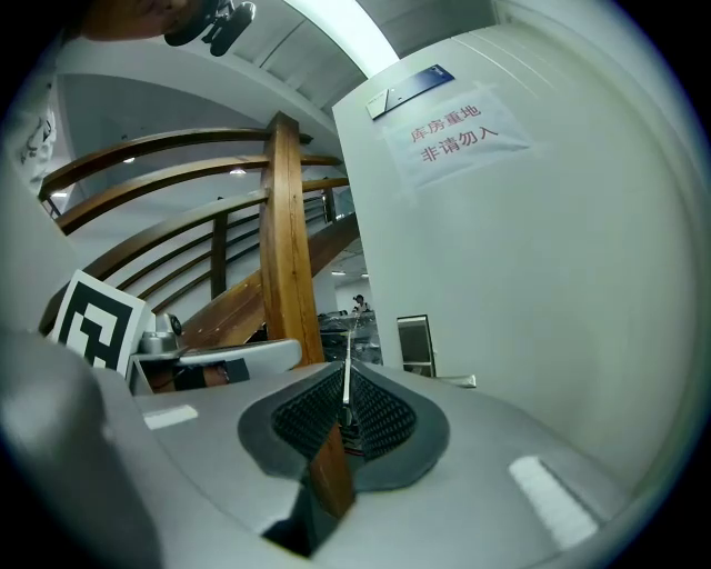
Q: Using depth, how far is the lock plate at x=414, y=345 from the point at x=503, y=218 (mm)? Reply in plain English.
A: The distance of the lock plate at x=414, y=345 from the point at x=503, y=218 is about 318 mm.
Q: Depth of the point at x=503, y=218 from the viewer (mm)? Reply in plain English.
A: In this image, the depth of the point at x=503, y=218 is roughly 246 mm.
Q: Calculate the distance from the point at x=279, y=288 to the point at x=289, y=286. Use mm. Reply in plain English.
A: Straight-line distance, the point at x=279, y=288 to the point at x=289, y=286: 38 mm.
